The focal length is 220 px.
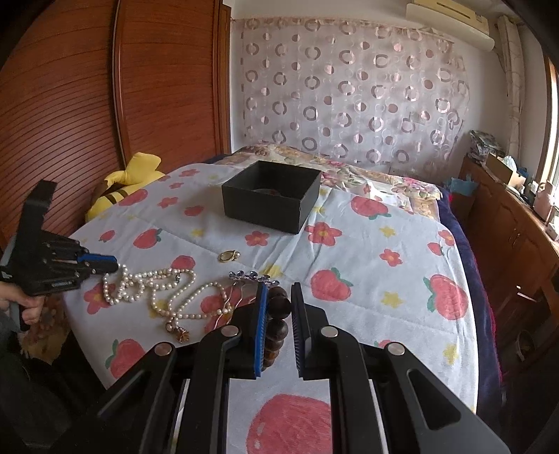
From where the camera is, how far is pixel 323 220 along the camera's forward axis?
34.9cm

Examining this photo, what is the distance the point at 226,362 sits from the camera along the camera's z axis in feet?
0.193

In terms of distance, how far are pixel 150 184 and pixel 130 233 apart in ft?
0.696

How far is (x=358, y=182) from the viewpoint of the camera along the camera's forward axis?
1.137m

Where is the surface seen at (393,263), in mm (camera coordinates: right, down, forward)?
(158, 50, 268)

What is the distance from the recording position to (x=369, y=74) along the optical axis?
1.470m

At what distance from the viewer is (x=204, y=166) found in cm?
55.8

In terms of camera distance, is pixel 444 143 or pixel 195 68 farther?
pixel 444 143

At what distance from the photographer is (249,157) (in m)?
1.303

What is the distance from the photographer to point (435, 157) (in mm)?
1591

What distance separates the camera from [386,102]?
1566 mm

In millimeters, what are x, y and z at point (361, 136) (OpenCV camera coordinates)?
(783, -877, 1850)

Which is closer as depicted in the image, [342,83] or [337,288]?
[337,288]

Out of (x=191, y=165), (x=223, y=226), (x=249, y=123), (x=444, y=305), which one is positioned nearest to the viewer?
(x=444, y=305)

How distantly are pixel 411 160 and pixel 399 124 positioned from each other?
0.363 m

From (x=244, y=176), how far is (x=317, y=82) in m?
1.894

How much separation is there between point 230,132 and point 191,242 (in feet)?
7.701

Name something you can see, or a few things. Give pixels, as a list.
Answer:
- dark wooden bead bracelet (278,322)
